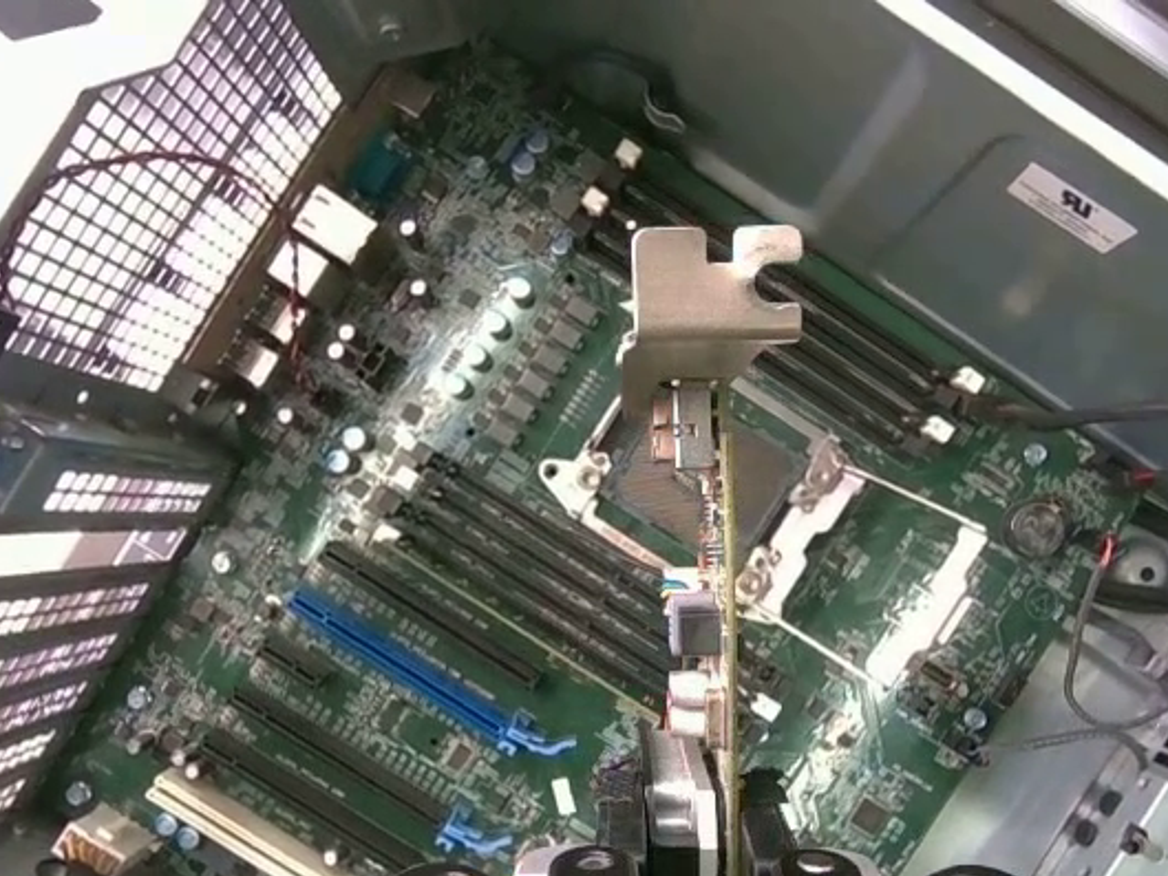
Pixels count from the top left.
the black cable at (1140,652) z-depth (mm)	341
